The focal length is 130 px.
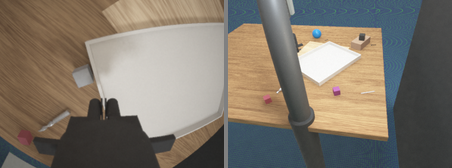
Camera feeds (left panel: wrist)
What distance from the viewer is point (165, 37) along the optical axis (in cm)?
17.0

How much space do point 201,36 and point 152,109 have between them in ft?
0.532

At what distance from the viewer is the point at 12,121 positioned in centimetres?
20.7

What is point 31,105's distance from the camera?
0.646 feet

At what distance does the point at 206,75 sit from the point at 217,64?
40 mm

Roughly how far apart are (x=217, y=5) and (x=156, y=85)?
208mm

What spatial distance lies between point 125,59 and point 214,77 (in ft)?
0.669

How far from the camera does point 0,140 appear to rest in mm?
1282

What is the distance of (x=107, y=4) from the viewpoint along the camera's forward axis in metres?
0.149

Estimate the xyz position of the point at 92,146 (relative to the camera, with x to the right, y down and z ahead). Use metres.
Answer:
(-0.008, 0.026, 0.049)

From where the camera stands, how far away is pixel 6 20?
13.3 cm

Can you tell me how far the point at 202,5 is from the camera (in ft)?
0.504

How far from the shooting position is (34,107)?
19.9 centimetres

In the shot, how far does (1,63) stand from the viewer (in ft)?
0.521

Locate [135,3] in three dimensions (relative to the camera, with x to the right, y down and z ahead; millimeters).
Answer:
(33, -111, 150)

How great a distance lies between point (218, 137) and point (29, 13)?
0.796 m

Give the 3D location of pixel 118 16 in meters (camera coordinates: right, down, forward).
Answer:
(0.009, -0.091, 0.156)

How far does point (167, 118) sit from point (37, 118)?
0.836 feet
